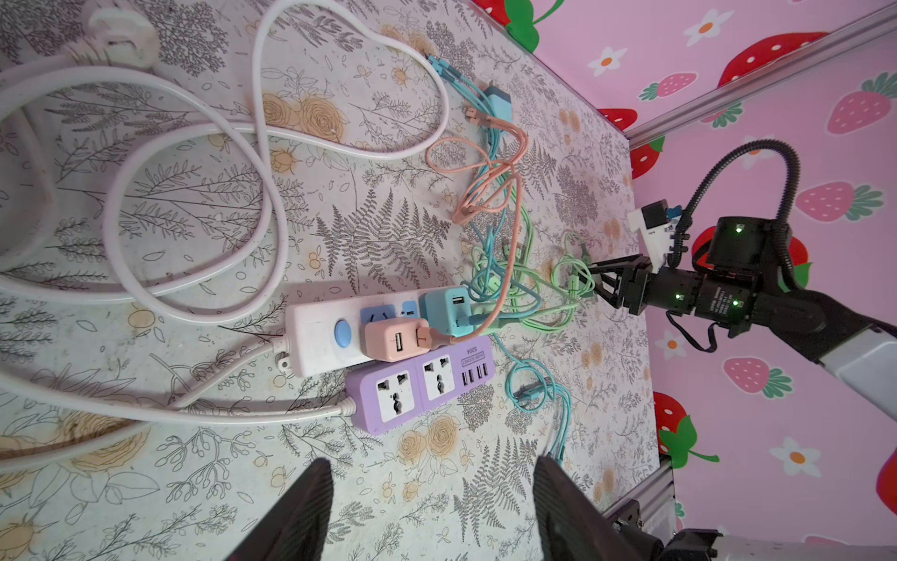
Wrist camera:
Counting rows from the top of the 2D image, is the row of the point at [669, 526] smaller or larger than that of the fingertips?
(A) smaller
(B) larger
B

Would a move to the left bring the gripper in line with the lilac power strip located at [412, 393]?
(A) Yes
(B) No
A

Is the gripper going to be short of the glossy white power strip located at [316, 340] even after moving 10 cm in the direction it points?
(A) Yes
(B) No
A

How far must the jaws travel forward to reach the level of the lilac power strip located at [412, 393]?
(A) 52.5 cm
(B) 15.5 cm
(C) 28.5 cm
B

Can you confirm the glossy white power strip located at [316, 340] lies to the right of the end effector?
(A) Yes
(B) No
B

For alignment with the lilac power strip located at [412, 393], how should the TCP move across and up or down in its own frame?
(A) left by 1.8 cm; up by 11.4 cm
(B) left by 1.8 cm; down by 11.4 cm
B

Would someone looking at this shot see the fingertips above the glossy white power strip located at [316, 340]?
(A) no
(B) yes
A

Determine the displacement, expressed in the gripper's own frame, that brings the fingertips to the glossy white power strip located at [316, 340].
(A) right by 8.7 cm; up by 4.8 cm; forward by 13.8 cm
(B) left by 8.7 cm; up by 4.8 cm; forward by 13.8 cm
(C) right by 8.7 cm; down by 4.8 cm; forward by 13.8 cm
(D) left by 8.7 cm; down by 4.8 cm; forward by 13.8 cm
D

